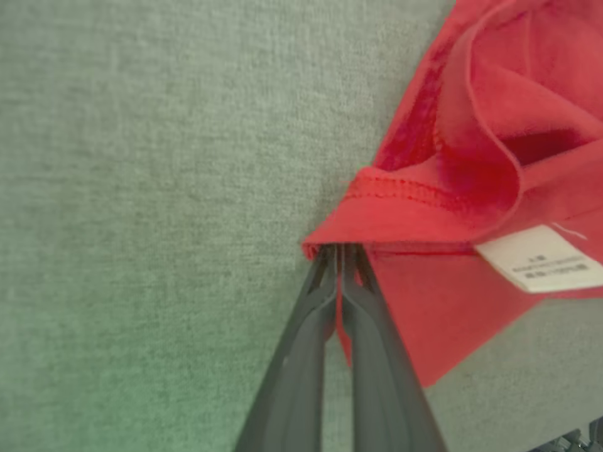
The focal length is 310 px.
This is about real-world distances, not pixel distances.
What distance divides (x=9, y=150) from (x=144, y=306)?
0.053 meters

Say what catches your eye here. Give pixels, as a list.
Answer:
- care label (546, 259)

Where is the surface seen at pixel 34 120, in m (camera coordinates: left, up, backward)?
(0.070, 0.028, -0.086)

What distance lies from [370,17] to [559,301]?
0.517 feet

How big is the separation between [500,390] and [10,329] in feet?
0.585

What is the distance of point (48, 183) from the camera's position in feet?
0.280

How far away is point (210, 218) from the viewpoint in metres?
0.094

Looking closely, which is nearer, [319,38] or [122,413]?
[122,413]

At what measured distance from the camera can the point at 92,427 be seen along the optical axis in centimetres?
8.4

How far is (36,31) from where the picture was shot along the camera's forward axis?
0.293 feet

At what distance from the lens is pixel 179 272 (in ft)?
0.299

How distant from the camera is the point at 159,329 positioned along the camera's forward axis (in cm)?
8.9

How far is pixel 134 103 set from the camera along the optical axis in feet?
0.304

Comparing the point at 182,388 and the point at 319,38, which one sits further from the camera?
the point at 319,38

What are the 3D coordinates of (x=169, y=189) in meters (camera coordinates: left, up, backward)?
(0.037, 0.010, -0.092)

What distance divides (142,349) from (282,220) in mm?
54

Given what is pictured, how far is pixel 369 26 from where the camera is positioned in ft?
0.388
